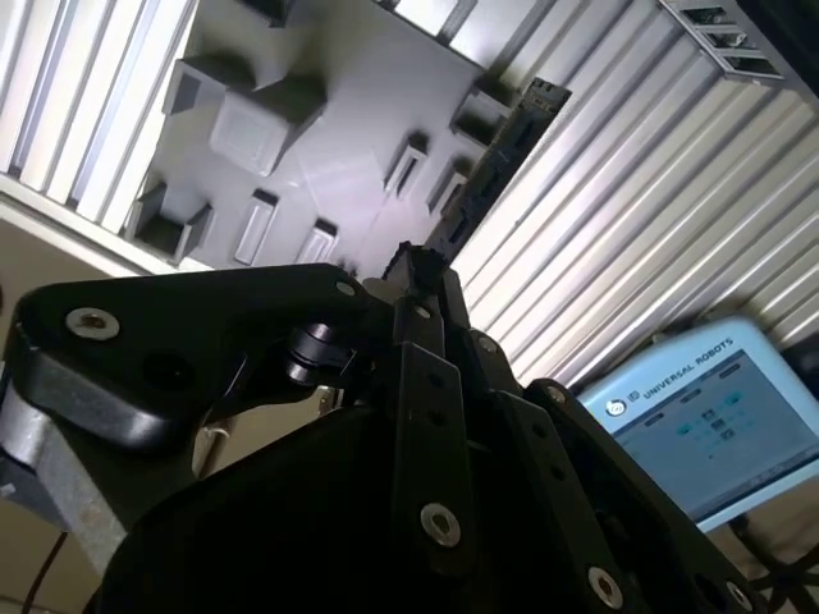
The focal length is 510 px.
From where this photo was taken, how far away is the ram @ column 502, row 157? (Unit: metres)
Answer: 0.146
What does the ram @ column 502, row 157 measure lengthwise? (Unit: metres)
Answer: 0.057
